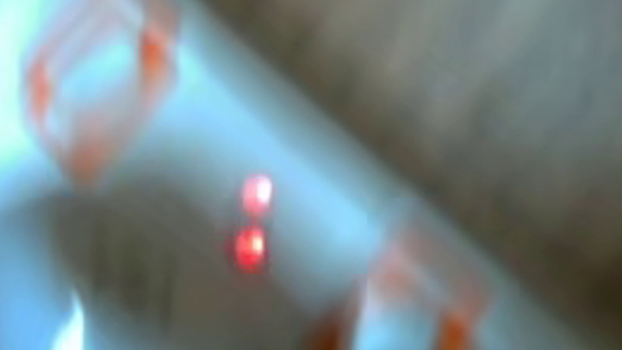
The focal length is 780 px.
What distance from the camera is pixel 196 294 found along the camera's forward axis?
0.092 m

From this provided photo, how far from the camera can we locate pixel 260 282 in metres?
0.094

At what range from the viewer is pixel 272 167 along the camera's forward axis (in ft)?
0.311

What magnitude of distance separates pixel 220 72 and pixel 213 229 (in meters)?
0.020

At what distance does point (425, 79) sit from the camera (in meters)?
0.111

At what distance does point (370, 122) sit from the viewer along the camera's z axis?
11.6 cm

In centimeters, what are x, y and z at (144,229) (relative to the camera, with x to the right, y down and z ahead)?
(-2.0, 0.7, 9.7)

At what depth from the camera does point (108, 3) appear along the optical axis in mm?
103

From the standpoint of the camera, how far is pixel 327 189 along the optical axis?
0.093 m

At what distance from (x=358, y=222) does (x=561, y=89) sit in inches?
1.38

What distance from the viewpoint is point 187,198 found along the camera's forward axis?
97mm

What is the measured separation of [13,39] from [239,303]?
0.050 m

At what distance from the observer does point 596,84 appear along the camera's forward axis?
0.331 ft

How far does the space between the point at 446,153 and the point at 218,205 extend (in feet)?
0.117

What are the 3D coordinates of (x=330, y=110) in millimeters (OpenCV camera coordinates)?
(3, -10, 118)

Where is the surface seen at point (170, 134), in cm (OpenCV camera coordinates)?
(-1.8, -0.5, 9.9)

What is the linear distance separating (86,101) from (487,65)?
5.5 cm
